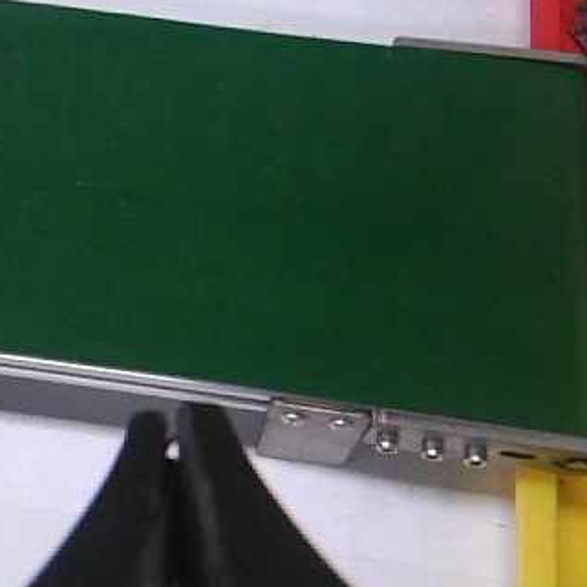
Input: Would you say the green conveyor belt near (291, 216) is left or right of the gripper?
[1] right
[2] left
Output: 1
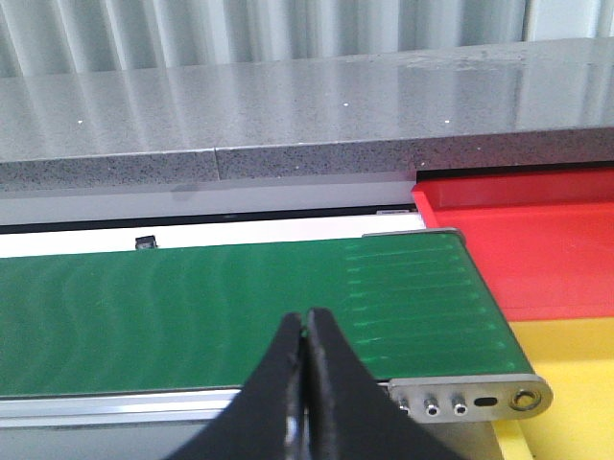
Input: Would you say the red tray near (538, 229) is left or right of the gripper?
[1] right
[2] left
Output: 1
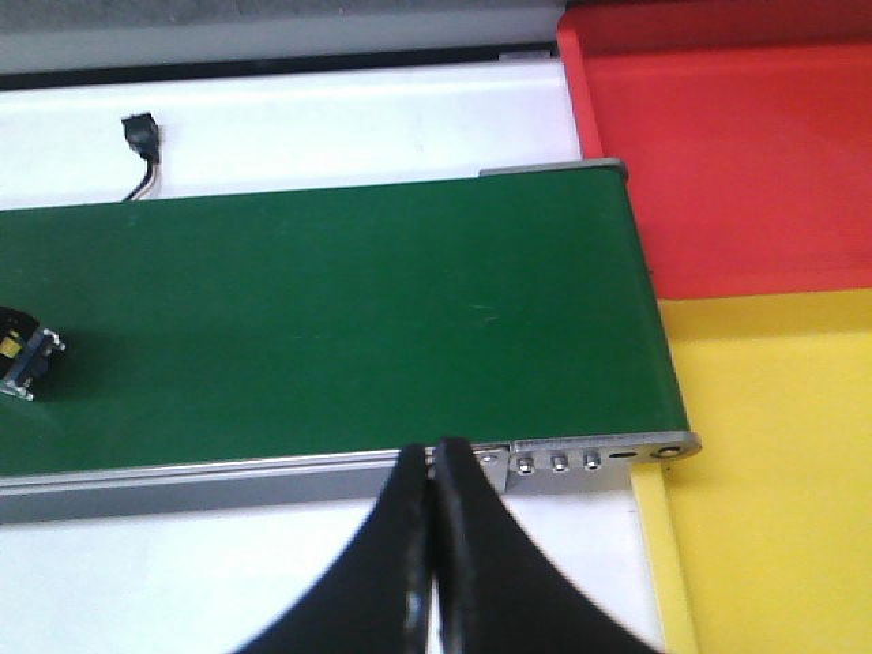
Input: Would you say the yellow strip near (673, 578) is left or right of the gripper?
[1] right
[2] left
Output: 1
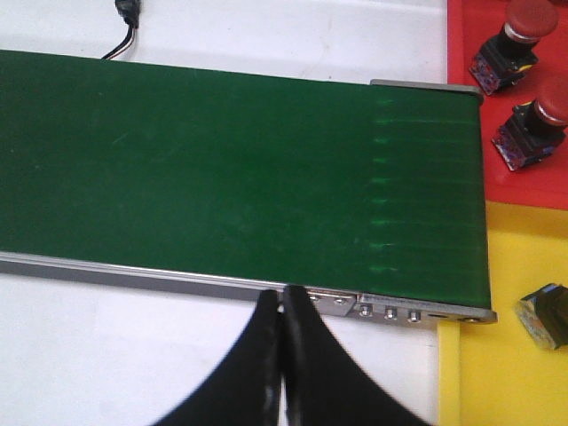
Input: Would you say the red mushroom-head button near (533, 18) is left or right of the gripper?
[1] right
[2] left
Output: 1
